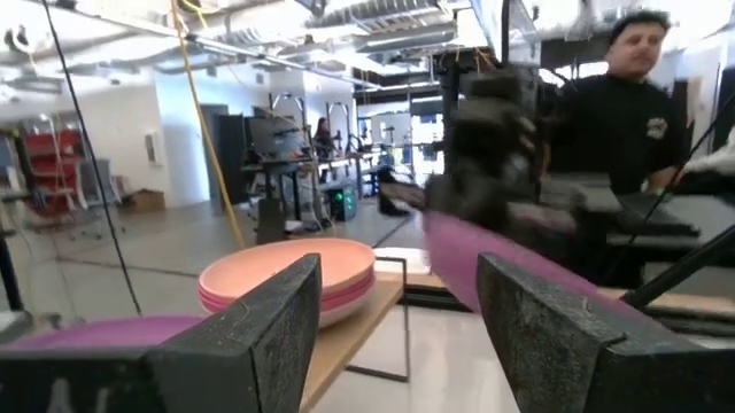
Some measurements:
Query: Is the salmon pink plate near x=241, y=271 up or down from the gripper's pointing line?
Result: down
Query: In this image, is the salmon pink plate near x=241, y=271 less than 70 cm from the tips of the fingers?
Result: yep
